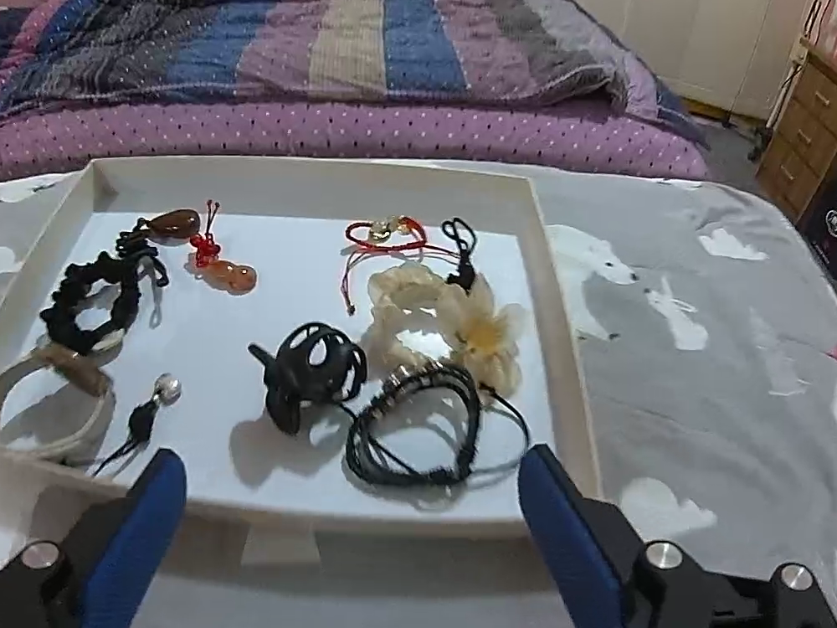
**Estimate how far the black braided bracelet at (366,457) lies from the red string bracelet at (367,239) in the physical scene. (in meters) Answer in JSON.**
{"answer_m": 0.156}

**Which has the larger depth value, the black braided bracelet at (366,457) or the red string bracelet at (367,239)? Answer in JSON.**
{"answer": "red string bracelet"}

